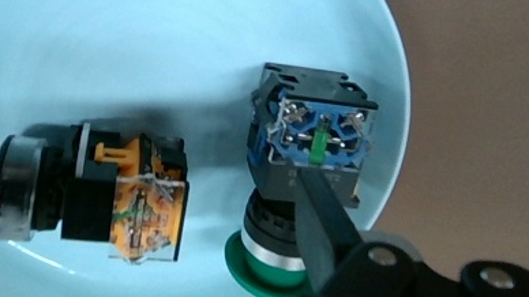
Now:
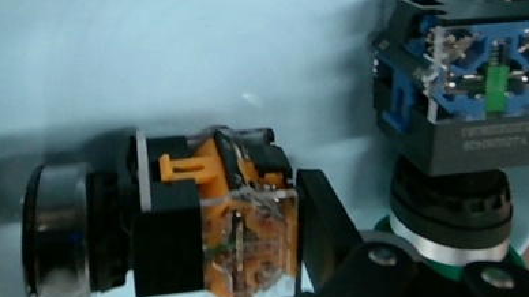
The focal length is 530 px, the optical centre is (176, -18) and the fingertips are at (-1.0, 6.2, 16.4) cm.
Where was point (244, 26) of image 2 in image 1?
[164, 67]
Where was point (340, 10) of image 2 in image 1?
[236, 70]
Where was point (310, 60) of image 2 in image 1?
[208, 101]
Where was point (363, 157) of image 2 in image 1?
[235, 180]
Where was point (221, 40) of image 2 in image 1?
[147, 73]
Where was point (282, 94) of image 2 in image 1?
[185, 122]
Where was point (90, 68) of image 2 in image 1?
[52, 72]
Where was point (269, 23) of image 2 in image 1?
[183, 68]
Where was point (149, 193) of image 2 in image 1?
[82, 166]
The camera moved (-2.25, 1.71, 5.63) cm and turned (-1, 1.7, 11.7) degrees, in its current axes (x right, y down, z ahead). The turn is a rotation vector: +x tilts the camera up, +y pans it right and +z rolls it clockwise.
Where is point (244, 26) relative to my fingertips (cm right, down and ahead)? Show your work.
Same point in image 1: (164, 67)
Lens distortion: small
Corrected for the turn = (164, 67) rotated by (1, -1.7, -11.7) degrees = (165, 60)
Disparity in x = 165 - 244 = -79 px
Pixels from centre = 165 - 176 = -11 px
Depth = (focal length × move right - pixels from centre × move ahead) / disparity = (530 × (-2.25) - (-11) × 5.63) / (-79) = (-1192.5 - (-61.93)) / (-79) = -1130.57 / (-79) = 14.3 cm
Right of the camera = (x - centre x) × depth / focal length = (244 - 176) × 14.3 / 530 = 1.8 cm
Down from the camera = (y - centre y) × depth / focal length = (26 - (-18)) × 14.3 / 530 = 1.2 cm
From the fingertips = (right, down, depth) - fingertips = (1.8, 1.2, 14.3) - (-1.0, 6.2, 16.4) = (2.8, -5.0, -2.1) cm
Would closing now pinch that exact spot? no
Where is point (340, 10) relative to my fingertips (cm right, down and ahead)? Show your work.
Same point in image 1: (236, 70)
Lens distortion: small
Corrected for the turn = (236, 70) rotated by (1, -1.7, -11.7) degrees = (236, 48)
Disparity in x = 236 - 340 = -104 px
Pixels from centre = 236 - 176 = 60 px
Depth = (focal length × move right - pixels from centre × move ahead) / disparity = (530 × (-2.25) - 60 × 5.63) / (-104) = (-1192.5 - 337.8) / (-104) = -1530.3 / (-104) = 14.7 cm
Right of the camera = (x - centre x) × depth / focal length = (340 - 176) × 14.7 / 530 = 4.5 cm
Down from the camera = (y - centre y) × depth / focal length = (10 - (-18)) × 14.7 / 530 = 0.8 cm
From the fingertips = (right, down, depth) - fingertips = (4.5, 0.8, 14.7) - (-1.0, 6.2, 16.4) = (5.5, -5.4, -1.7) cm
Would closing now pinch that exact spot? no
